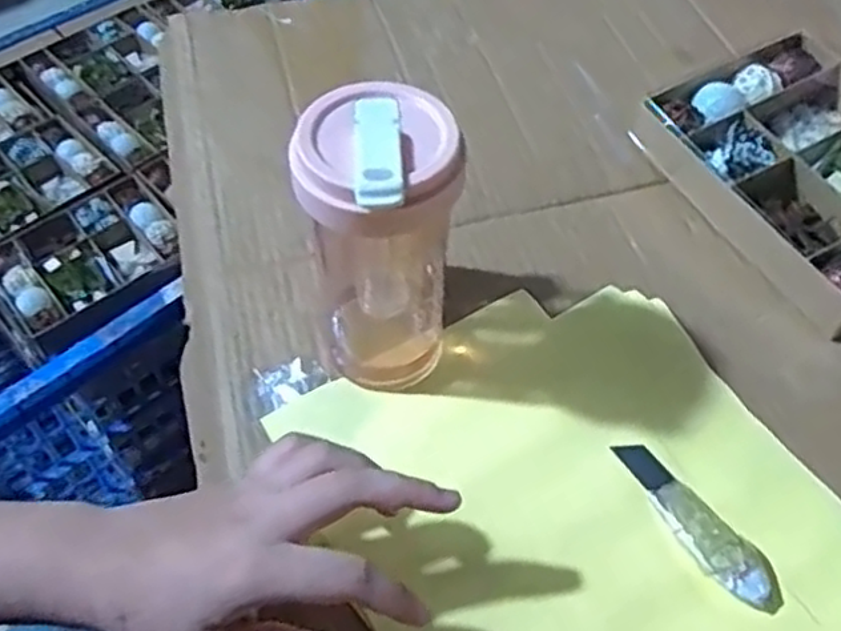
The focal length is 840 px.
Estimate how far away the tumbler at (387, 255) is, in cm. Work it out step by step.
Edge pixels: (379, 82), (379, 390)
True size across the line of sight ≈ 17.0 cm
Size in pixels = 390 - 82 = 308 px
Distance from the camera = focal length · true size / size in pixels = 840 · 17.0 / 308 = 46.4 cm
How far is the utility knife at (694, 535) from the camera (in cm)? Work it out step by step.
Edge pixels: (611, 449), (782, 605)
True size across the line of sight ≈ 12.2 cm
Size in pixels = √((782 - 611)² + (605 - 449)²) = 231 px
Distance from the camera = focal length · true size / size in pixels = 840 · 12.2 / 231 = 44.4 cm
